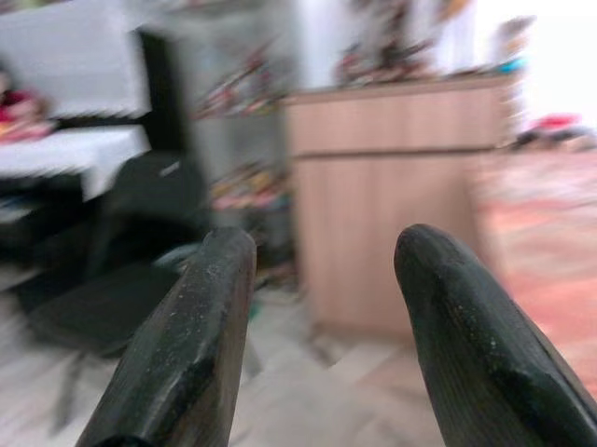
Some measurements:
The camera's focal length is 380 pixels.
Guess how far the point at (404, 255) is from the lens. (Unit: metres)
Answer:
approximately 0.102 metres
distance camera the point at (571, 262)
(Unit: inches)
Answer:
approximately 14.8 inches
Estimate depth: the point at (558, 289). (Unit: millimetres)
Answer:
approximately 332 millimetres
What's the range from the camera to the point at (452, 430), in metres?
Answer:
approximately 0.071 metres
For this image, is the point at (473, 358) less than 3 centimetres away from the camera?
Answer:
no
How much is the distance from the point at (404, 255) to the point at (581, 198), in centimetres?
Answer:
approximately 59.5 centimetres
